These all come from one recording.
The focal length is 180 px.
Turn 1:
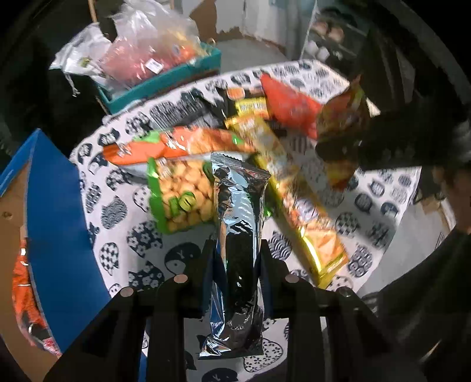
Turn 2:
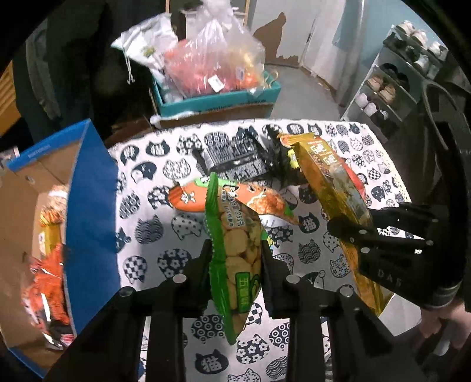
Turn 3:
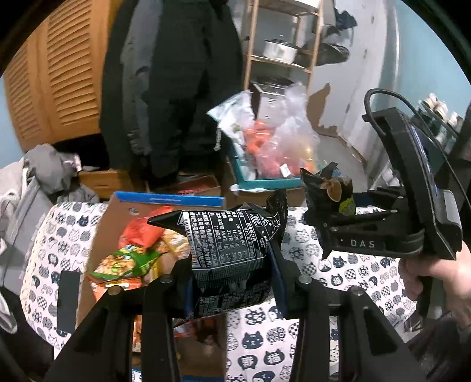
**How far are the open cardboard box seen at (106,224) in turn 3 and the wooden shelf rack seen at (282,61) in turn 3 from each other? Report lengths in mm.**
roughly 819 mm

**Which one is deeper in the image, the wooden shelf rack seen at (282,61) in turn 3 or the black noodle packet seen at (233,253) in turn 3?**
The wooden shelf rack sits farther back.

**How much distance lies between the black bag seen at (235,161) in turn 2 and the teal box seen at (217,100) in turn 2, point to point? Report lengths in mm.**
approx 247 mm

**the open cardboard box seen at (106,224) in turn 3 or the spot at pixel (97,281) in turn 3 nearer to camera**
The spot at pixel (97,281) in turn 3 is closer to the camera.

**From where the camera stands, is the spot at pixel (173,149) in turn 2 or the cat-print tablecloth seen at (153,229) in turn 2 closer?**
The cat-print tablecloth seen at (153,229) in turn 2 is closer.

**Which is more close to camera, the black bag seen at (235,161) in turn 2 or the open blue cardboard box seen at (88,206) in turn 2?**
The open blue cardboard box sits closer.

